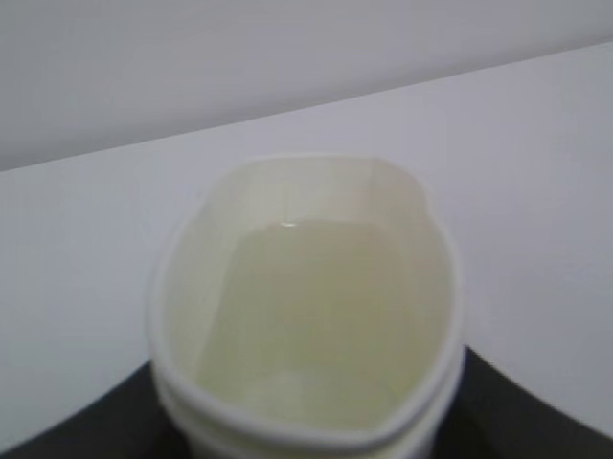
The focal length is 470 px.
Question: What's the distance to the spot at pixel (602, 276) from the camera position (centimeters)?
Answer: 21.6 centimeters

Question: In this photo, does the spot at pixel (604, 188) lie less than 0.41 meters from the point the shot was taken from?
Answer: yep

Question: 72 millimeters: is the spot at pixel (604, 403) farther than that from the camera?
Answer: yep

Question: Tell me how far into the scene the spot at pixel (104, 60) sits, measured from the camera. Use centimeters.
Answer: 29.4 centimeters

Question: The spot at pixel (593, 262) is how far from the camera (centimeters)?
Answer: 22.4 centimeters

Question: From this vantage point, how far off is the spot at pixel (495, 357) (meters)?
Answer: 0.178 meters

